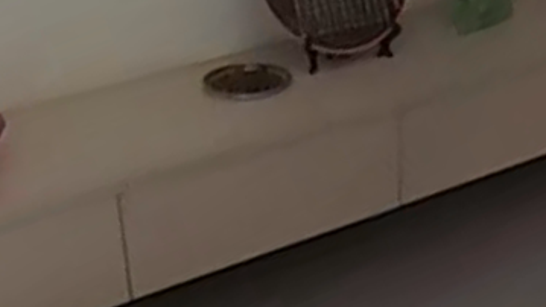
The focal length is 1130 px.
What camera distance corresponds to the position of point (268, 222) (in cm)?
188.8

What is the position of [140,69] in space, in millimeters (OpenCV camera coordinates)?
(-210, -134, 1800)

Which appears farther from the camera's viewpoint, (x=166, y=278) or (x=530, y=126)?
(x=530, y=126)

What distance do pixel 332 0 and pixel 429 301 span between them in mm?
575

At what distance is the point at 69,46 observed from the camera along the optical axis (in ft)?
5.790

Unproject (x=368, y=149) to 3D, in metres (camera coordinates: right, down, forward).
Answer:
(0.162, -0.006, 1.902)

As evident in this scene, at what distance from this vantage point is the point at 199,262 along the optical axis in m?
1.855

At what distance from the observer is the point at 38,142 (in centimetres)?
173.0

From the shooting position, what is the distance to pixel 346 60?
189.2cm

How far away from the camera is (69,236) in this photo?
162.4 cm

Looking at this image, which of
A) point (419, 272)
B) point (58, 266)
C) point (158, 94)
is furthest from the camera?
point (419, 272)

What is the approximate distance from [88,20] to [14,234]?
1.215 ft

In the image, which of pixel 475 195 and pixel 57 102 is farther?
pixel 475 195

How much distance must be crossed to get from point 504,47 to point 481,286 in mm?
473

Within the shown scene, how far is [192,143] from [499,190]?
2.328 feet

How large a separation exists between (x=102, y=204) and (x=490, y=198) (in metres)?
0.905

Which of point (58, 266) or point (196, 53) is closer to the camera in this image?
point (58, 266)

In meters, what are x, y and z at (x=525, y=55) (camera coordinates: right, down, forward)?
(0.498, -0.194, 2.202)

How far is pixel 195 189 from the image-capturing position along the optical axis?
6.061 feet

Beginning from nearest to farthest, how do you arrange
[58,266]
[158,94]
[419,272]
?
[58,266]
[158,94]
[419,272]

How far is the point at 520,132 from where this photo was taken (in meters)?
2.171

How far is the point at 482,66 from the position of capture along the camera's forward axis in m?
2.154

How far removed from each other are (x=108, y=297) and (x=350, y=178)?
491mm
